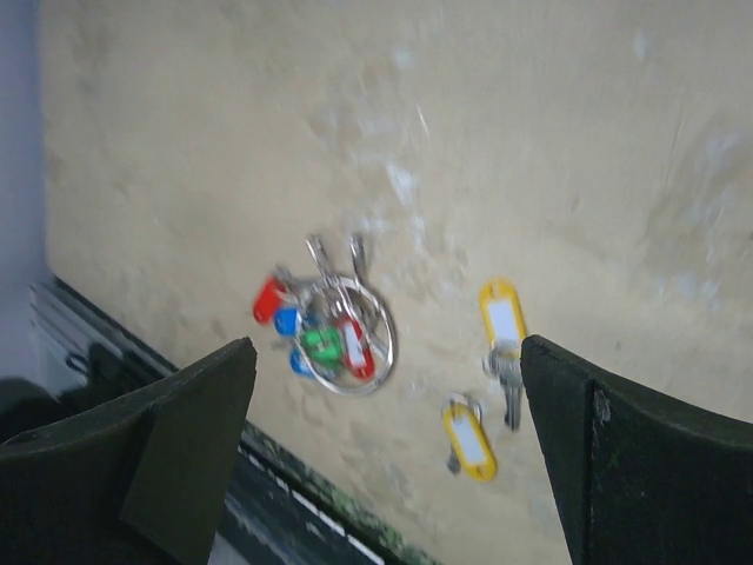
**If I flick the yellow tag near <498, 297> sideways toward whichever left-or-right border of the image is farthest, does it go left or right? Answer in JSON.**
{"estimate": "left"}

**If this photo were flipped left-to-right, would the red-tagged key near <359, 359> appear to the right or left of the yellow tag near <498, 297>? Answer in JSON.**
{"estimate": "right"}

